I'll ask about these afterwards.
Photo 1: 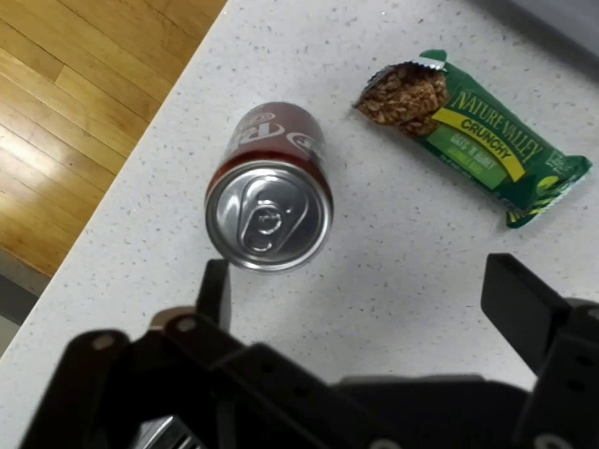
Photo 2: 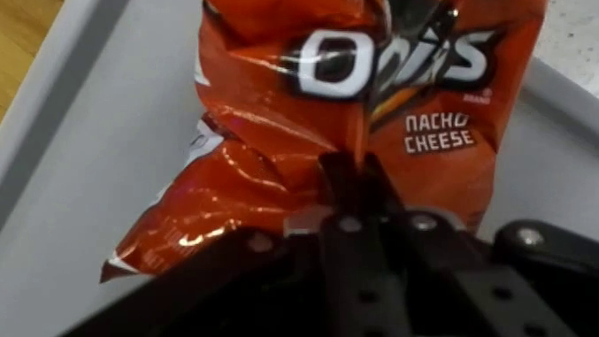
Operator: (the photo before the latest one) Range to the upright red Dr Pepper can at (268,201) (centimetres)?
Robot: Maybe 19.5cm.
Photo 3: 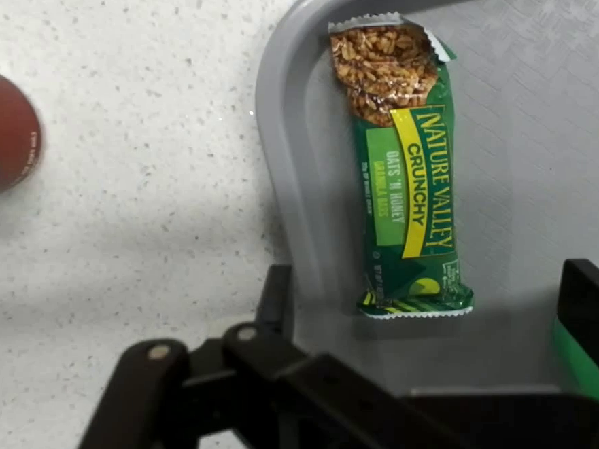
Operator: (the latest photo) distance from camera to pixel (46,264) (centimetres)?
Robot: It's roughly 25.8cm from the lens.
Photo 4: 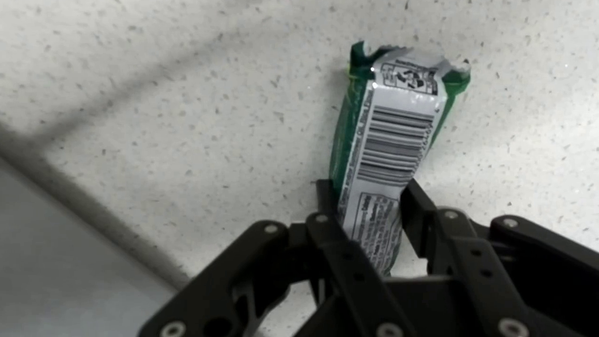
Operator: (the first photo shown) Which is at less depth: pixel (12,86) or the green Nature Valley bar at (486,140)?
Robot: Pretty sure it's the green Nature Valley bar at (486,140).
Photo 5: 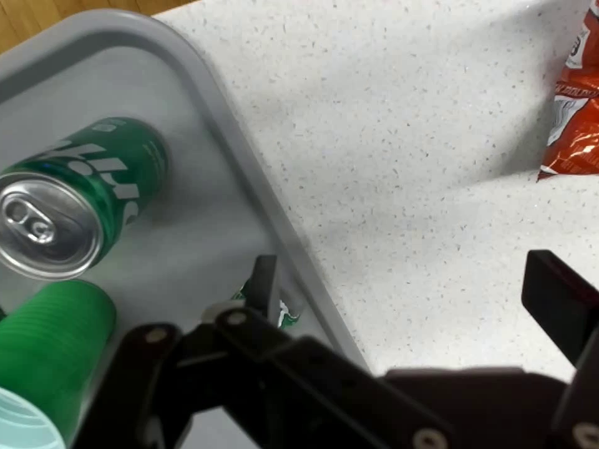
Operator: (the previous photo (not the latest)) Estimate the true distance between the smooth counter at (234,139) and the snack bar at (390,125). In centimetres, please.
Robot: They're about 7.3cm apart.
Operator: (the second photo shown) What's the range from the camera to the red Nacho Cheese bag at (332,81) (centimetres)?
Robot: Depth: 15.3cm.
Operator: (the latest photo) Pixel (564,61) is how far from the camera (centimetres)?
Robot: Maybe 27.5cm.
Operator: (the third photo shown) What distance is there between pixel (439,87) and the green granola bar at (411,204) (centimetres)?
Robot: 5.0cm
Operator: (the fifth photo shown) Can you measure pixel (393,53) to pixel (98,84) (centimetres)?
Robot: They're about 18.1cm apart.
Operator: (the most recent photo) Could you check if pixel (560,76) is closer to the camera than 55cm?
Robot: yep
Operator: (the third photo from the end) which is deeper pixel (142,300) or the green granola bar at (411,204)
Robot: The farther one is pixel (142,300).
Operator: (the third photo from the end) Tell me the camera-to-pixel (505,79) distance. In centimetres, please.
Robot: Looks like 22.1cm.
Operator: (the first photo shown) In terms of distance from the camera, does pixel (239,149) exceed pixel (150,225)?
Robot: nope
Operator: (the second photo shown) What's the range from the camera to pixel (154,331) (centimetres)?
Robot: About 9.5cm from the camera.
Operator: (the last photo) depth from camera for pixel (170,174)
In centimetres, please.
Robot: Somewhere near 30.5cm.
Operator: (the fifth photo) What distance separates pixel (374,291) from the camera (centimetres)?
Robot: The camera is 35.0cm from pixel (374,291).
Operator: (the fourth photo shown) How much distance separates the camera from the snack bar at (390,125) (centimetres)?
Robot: Estimated at 12.8cm.
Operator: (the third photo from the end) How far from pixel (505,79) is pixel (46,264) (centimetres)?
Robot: roughly 24.0cm
